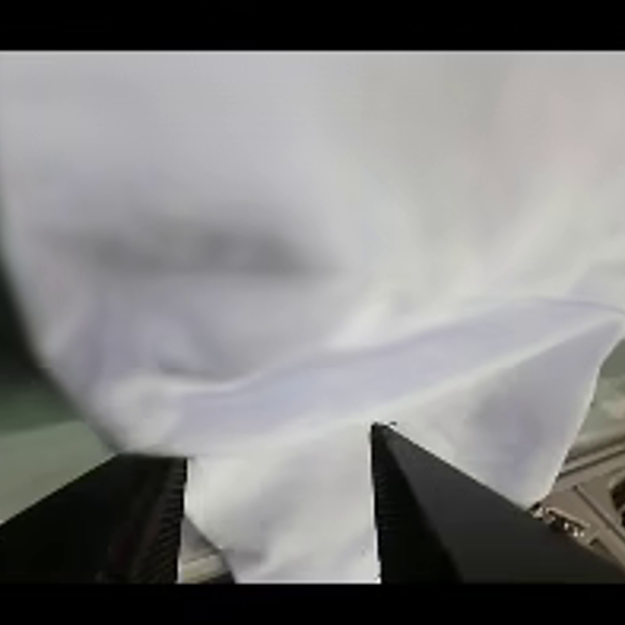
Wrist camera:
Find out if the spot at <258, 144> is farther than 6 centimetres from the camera Yes
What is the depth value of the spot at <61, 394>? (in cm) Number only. 15.0
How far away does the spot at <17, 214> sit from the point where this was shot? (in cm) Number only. 11.4
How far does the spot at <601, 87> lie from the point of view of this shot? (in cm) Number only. 16.7
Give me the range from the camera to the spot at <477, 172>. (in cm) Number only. 16.6
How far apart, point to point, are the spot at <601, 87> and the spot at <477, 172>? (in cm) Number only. 3.2
